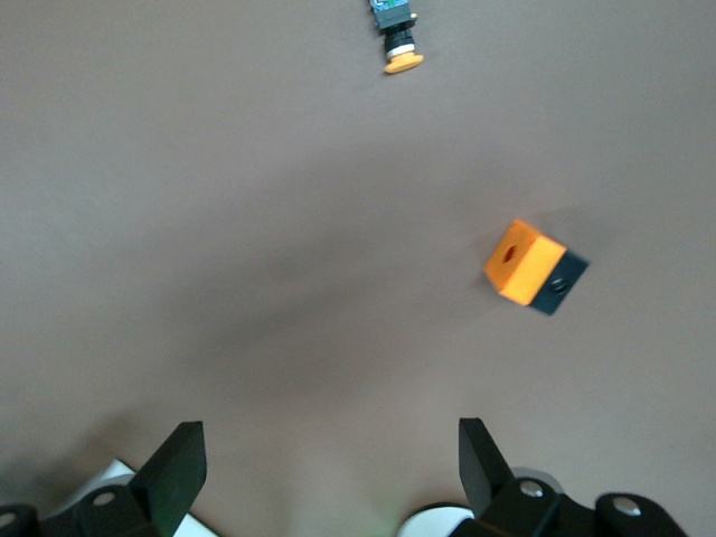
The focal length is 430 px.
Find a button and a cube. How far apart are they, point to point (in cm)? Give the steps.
Button: pixel (396, 39), depth ≈ 41.1 cm
Cube: pixel (531, 266), depth ≈ 44.5 cm
Offset in the image plane ≈ 25.9 cm
Depth offset = 44.5 - 41.1 = 3.4 cm
Total distance = sqrt(offset in the image plane^2 + depth offset^2) = sqrt(25.9^2 + 3.4^2) = 26.1 cm
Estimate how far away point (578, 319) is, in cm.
54.9
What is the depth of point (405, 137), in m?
0.471
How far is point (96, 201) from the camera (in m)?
0.498
